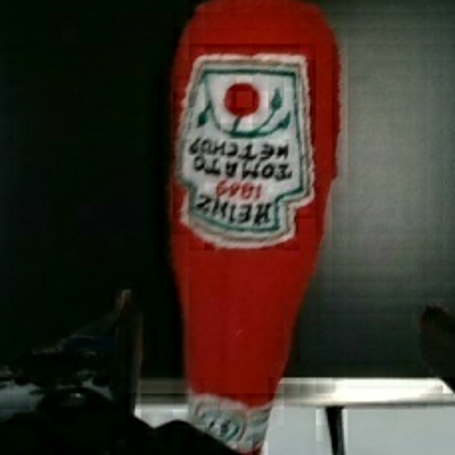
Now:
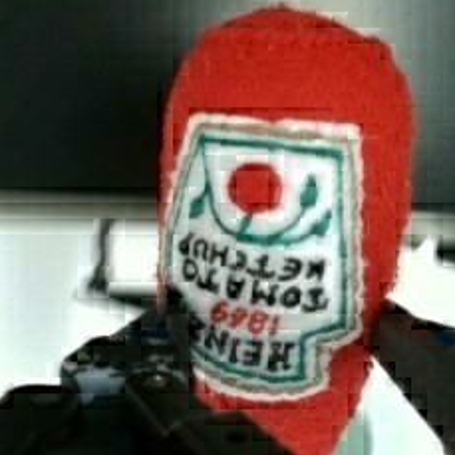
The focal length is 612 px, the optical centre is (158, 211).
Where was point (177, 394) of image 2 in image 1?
on the gripper
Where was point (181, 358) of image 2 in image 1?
on the gripper
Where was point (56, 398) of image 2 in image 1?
on the gripper
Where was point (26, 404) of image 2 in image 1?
on the gripper
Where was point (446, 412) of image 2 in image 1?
on the gripper
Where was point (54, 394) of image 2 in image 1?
on the gripper
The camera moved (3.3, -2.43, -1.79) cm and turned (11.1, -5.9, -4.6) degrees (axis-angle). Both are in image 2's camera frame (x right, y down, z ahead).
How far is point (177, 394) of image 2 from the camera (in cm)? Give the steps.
Same point in image 1: it moves with the camera, so can't triangulate
Depth by eye ≈ 10.6 cm
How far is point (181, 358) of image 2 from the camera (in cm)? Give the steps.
Same point in image 1: it moves with the camera, so can't triangulate
Depth by eye ≈ 12.3 cm
